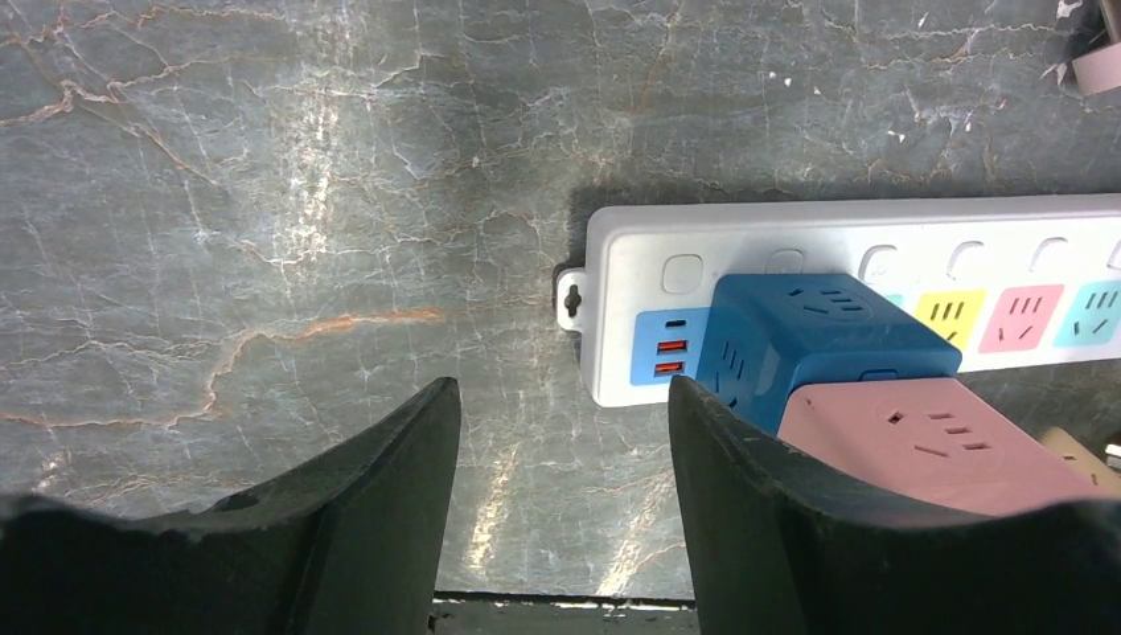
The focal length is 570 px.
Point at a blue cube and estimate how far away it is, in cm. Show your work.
Pixel: (804, 330)
Opposite edges: (701, 353), (960, 353)
Apparent size = 960 - 701 = 259 px
Actual size ≈ 8.5 cm
Distance from the camera = focal length · actual size / apparent size = 570 · 8.5 / 259 = 18.7 cm
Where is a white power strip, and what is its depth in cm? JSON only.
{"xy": [951, 250], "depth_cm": 23.1}
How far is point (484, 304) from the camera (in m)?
0.235
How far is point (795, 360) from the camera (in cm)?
16.8
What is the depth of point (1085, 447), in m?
0.367
